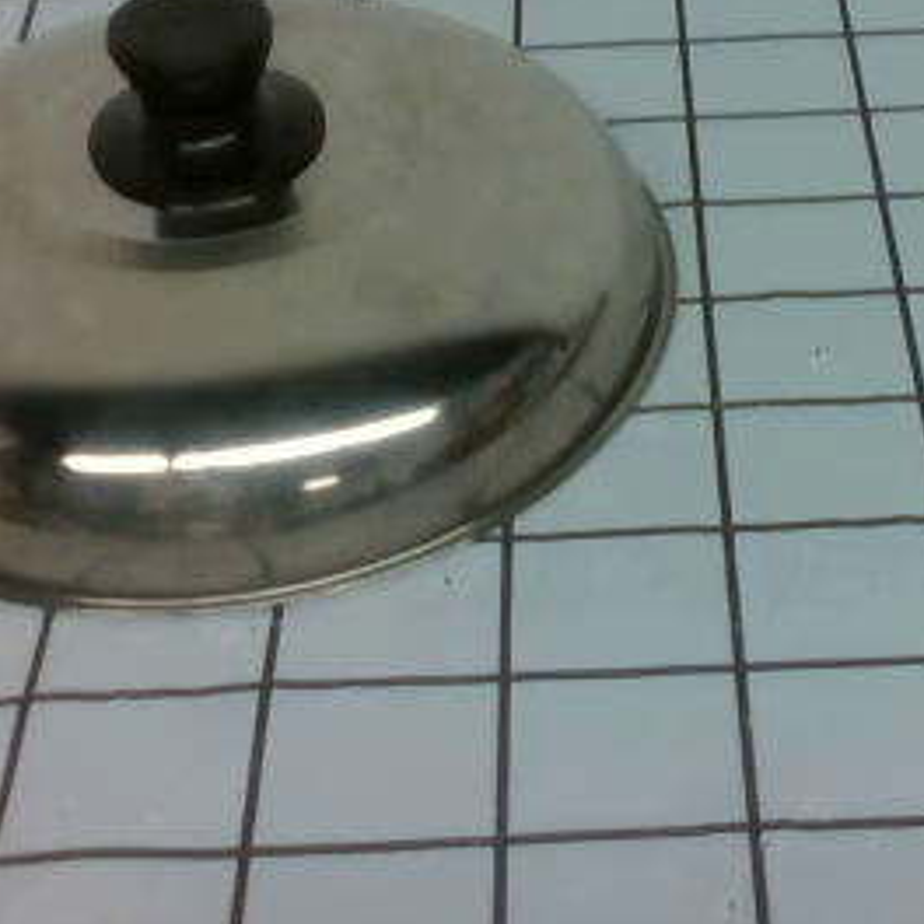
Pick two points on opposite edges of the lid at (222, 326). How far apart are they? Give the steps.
True size ≈ 13.5 cm
Edges: (118, 13), (310, 587)
Apparent size = √((310 - 118)² + (587 - 13)²) = 605 px
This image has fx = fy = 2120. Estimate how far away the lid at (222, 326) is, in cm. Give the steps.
Distance = focal length · true size / apparent size = 2120 · 13.5 / 605 = 47.3 cm
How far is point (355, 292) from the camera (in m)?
0.459
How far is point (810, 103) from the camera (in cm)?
58.7
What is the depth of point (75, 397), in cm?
43.6
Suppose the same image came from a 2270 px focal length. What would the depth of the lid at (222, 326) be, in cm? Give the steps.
Distance = focal length · true size / apparent size = 2270 · 13.5 / 605 = 50.7 cm
